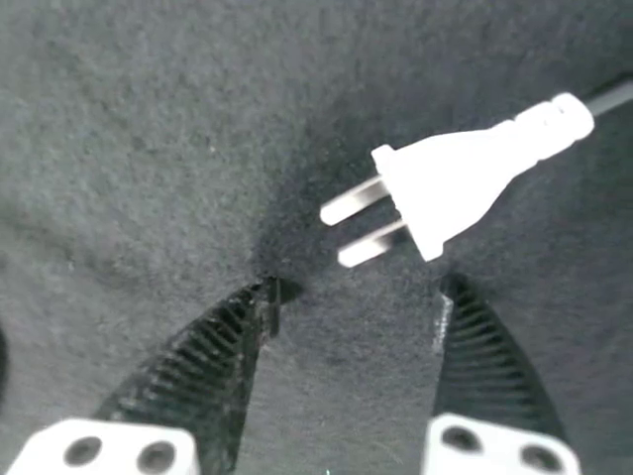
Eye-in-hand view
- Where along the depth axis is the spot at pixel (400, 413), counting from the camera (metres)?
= 0.143
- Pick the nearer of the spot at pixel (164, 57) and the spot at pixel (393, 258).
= spot at pixel (164, 57)
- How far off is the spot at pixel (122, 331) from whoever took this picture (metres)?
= 0.128
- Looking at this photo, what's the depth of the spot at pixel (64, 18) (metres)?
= 0.084
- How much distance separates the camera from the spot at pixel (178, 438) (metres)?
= 0.075
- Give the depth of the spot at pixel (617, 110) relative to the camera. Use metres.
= 0.091
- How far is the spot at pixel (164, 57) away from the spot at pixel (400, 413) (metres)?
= 0.120
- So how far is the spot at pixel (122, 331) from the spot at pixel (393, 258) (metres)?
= 0.079
